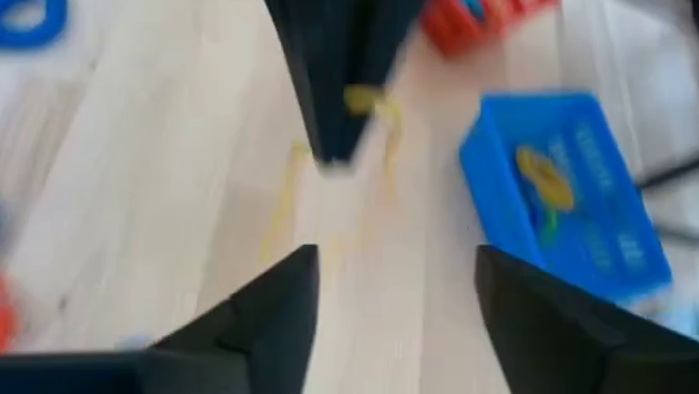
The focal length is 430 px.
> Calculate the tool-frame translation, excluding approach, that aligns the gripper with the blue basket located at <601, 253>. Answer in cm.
Move 17.8 centimetres right and 10.8 centimetres down.
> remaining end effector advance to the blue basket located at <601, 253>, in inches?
Approximately 7.9 inches.
